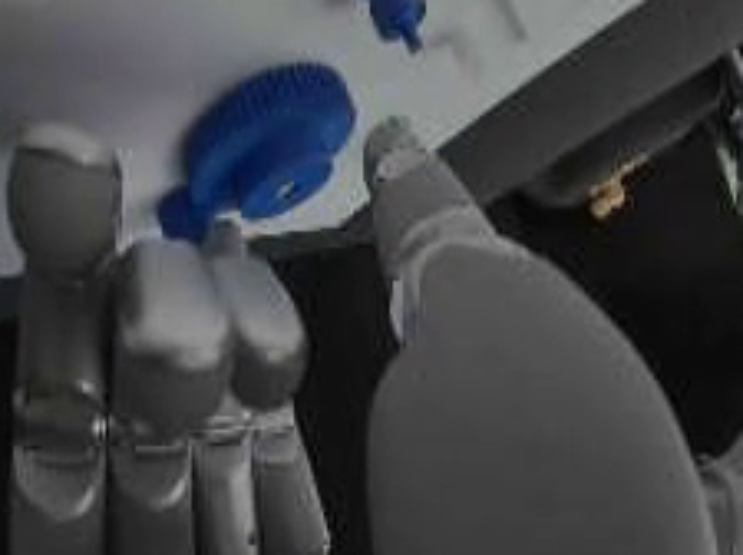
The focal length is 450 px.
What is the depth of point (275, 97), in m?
0.12
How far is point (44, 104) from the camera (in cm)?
8.3
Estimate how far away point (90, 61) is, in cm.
8.1
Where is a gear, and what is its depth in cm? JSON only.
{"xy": [265, 140], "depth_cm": 12.8}
